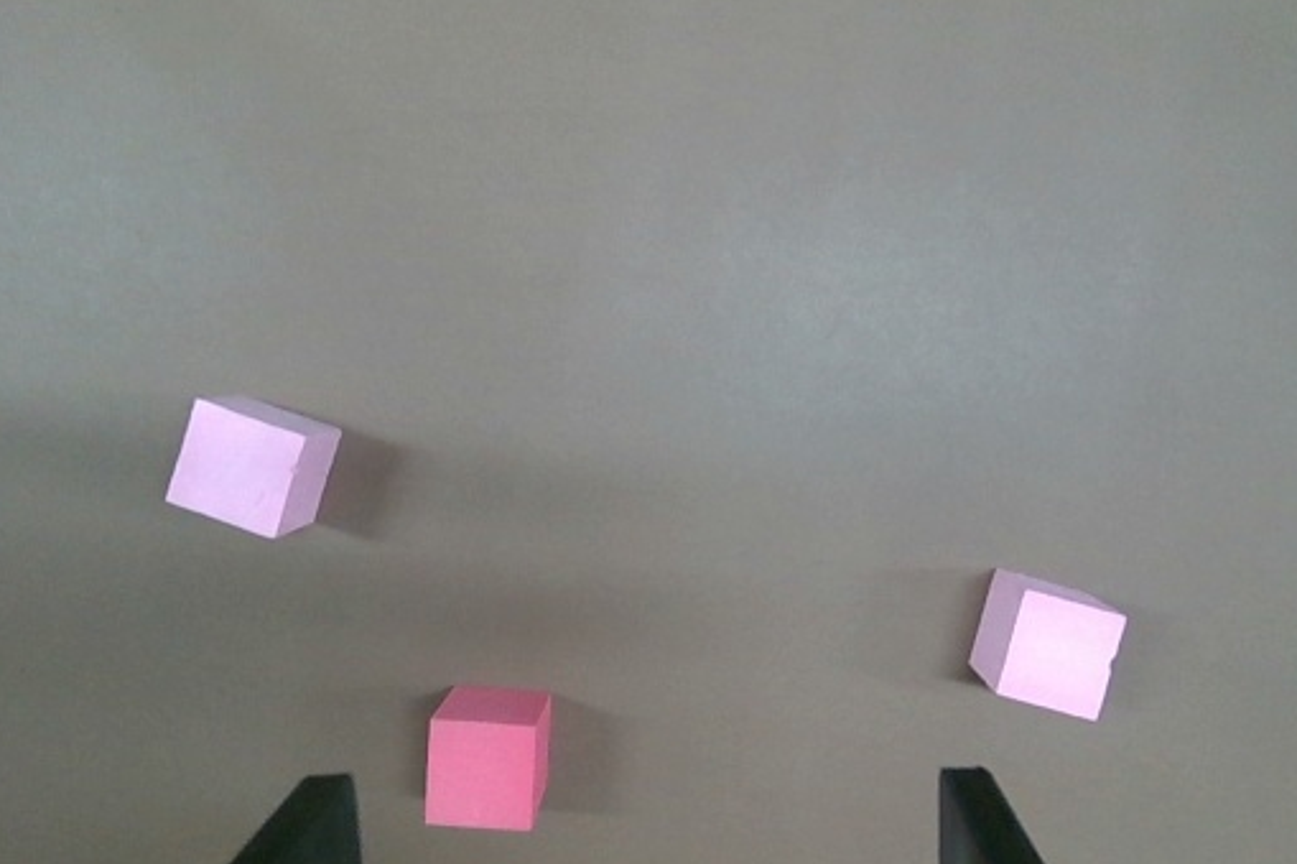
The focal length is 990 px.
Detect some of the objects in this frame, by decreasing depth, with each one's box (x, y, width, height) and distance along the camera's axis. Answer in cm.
pink cube: [971, 568, 155, 153]; 54.5 cm
pink cube: [426, 686, 127, 145]; 54.3 cm
pink cube: [166, 398, 175, 140]; 52.9 cm

